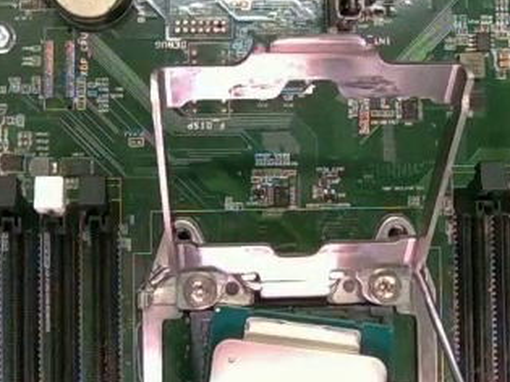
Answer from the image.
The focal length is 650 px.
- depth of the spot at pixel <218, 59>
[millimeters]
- Looks like 167 mm.
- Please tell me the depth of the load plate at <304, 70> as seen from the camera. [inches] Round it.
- It's roughly 5 in from the lens.
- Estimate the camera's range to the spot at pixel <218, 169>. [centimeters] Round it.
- 17 cm.
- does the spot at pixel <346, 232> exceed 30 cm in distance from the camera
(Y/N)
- N
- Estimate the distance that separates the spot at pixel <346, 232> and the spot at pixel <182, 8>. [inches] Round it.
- Estimated: 3 in.
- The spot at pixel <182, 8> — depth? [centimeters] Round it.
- That's 17 cm.
